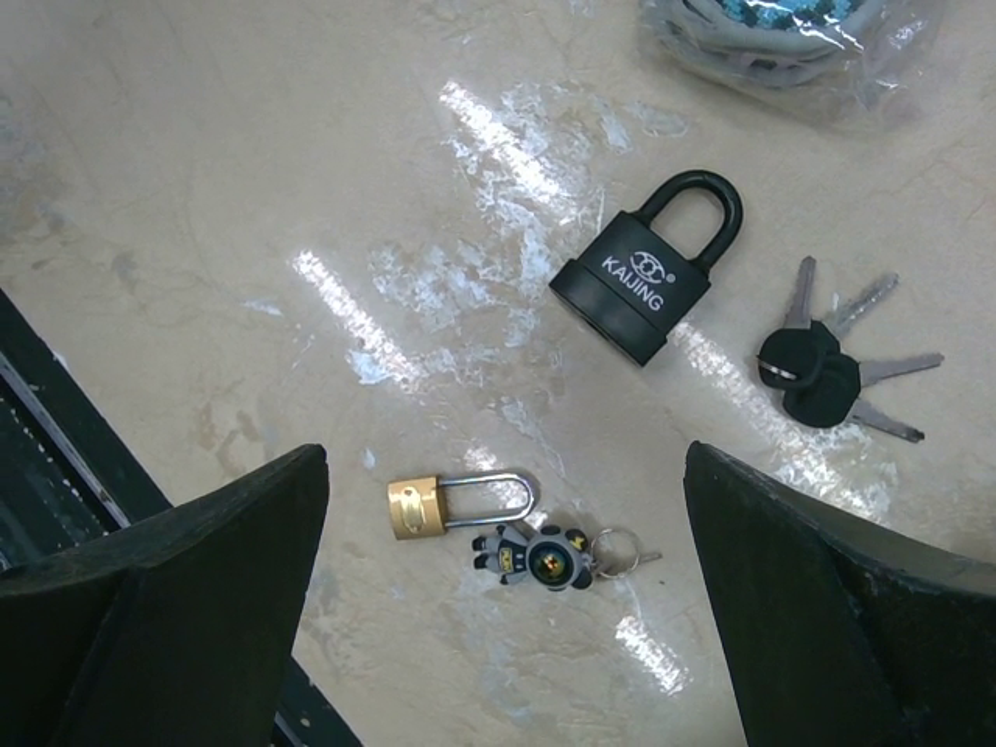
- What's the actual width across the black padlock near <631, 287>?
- 5.1 centimetres
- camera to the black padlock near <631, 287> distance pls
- 26.5 centimetres
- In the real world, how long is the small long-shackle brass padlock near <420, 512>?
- 7.4 centimetres
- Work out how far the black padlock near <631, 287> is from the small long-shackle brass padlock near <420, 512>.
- 14.7 centimetres
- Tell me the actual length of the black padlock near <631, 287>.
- 8.9 centimetres
